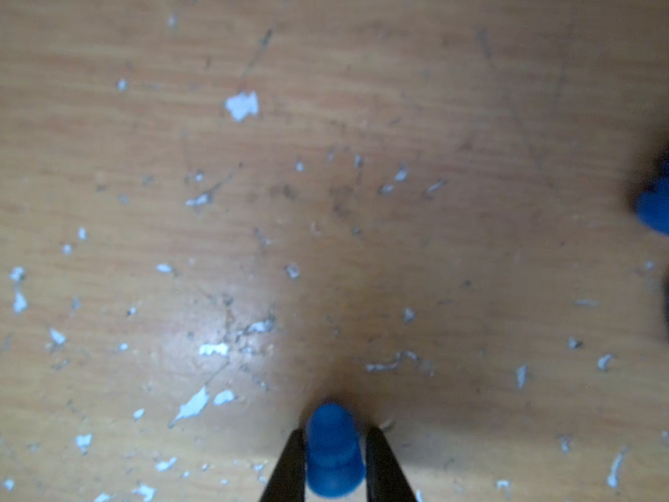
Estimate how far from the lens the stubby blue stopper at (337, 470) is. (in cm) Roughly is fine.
8 cm

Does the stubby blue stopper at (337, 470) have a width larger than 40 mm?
no

